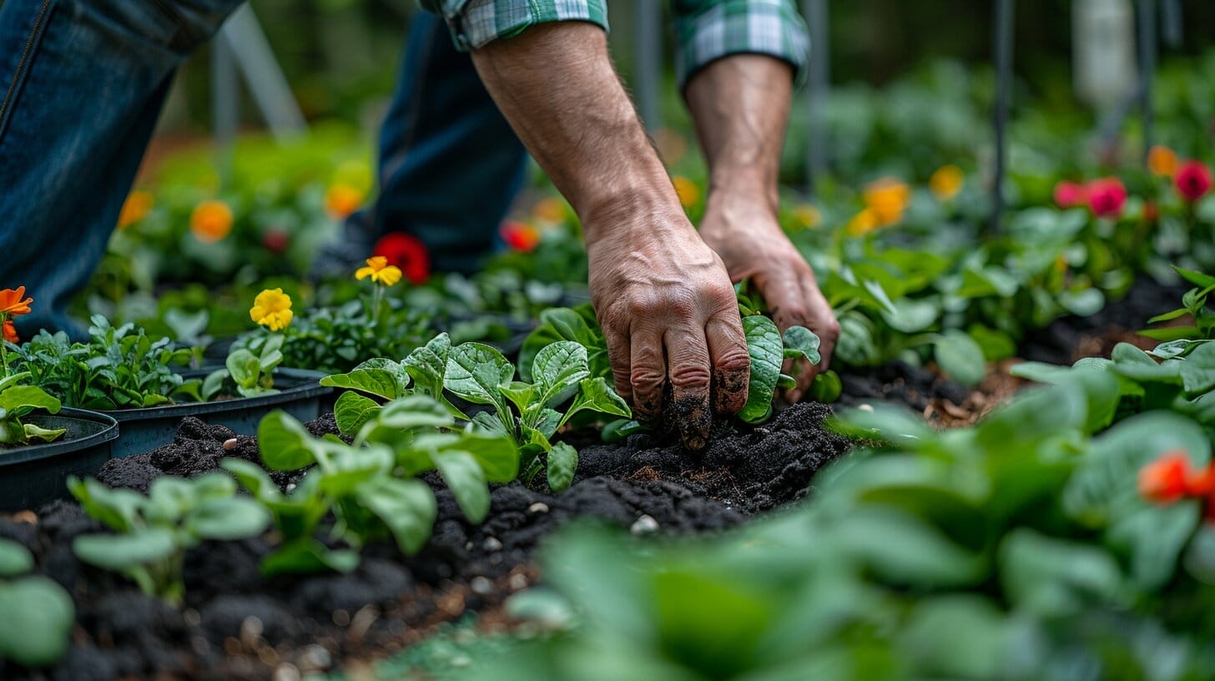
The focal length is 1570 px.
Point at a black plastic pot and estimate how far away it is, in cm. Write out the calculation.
Pixel: (219, 412)
Edges: (119, 434), (330, 388)
Apparent size = √((330 - 119)² + (434 - 388)²) = 216 px
True size ≈ 16.7 cm
Depth = focal length × true size / apparent size = 1570 × 16.7 / 216 = 121.4 cm
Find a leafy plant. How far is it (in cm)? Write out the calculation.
Pixel: (491, 391)
Edges: (324, 380), (629, 414)
Apparent size = √((629 - 324)² + (414 - 380)²) = 307 px
True size ≈ 22.4 cm
Depth = focal length × true size / apparent size = 1570 × 22.4 / 307 = 114.6 cm
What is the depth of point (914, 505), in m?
0.842
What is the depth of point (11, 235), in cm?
129.7
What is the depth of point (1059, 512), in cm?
86.5
